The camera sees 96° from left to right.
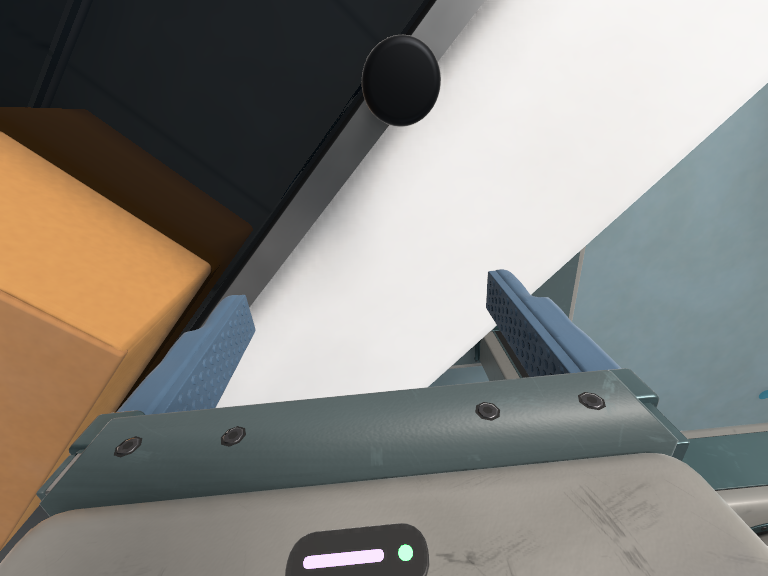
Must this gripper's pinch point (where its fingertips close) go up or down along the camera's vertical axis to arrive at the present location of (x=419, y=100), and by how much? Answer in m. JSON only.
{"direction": "up", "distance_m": 0.091}

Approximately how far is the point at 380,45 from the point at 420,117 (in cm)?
3.3

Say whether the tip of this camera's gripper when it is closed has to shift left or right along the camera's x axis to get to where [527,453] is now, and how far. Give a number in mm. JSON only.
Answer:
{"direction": "right", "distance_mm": 32}

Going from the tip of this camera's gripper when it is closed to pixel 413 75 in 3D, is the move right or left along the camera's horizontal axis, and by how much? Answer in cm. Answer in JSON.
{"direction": "right", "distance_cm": 2.0}

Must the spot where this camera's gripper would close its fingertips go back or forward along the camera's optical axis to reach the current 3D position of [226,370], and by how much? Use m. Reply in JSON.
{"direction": "back", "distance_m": 0.030}

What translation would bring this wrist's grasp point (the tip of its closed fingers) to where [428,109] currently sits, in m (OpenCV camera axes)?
(0.028, -0.088, -0.004)

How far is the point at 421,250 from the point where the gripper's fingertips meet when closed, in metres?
0.125

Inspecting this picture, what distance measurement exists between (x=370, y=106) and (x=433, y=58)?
0.109 feet

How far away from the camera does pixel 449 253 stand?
28.0cm

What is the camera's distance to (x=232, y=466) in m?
0.062

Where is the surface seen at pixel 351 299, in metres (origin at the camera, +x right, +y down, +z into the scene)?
(-0.028, 0.010, 0.294)

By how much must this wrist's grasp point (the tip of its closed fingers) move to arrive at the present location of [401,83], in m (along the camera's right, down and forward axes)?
(0.015, -0.097, -0.009)

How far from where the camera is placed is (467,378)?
4.866ft

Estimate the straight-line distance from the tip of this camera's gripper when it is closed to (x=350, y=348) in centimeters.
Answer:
16.2

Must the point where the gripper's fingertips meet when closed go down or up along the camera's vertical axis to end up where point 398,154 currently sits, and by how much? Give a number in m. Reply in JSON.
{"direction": "up", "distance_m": 0.100}

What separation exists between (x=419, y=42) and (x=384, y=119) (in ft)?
0.109

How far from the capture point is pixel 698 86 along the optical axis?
235mm

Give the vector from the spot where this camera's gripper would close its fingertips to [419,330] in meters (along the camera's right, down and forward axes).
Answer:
(0.039, 0.032, 0.147)

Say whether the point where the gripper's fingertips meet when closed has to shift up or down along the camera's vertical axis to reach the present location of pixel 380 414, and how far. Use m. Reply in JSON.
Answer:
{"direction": "down", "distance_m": 0.019}

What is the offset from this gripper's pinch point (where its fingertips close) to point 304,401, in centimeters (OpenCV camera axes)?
(-1.0, 1.8, -8.8)
